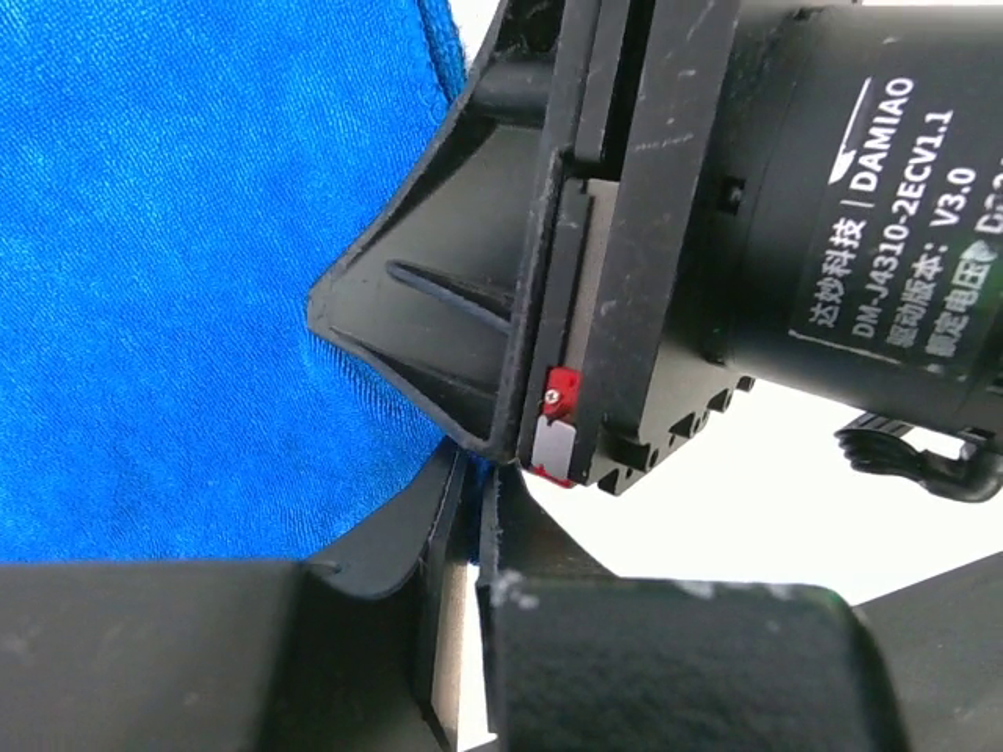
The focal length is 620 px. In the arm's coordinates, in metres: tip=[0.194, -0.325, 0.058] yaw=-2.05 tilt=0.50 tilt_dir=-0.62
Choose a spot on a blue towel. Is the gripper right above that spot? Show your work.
Blue towel: at (199, 149)
Going straight down, the gripper lands at: (474, 401)
Error right in the image: about -0.066 m
Error up in the image: about 0.068 m
Image right, in the arm's axes = (cos(yaw), sin(yaw)) = (cos(-2.05), sin(-2.05)) = (-0.461, -0.887)
Image up, in the arm's axes = (-sin(yaw), cos(yaw)) = (0.887, -0.461)
Move = error right * image right + error up * image up = -0.066 * (-0.461, -0.887) + 0.068 * (0.887, -0.461) = (0.091, 0.027) m
Goal = tip + move = (0.194, -0.325) + (0.091, 0.027) = (0.285, -0.298) m
Length of the move = sqrt(0.091^2 + 0.027^2) = 0.095 m
Lined up (within 0.02 m)? 0.095 >= 0.02, so no
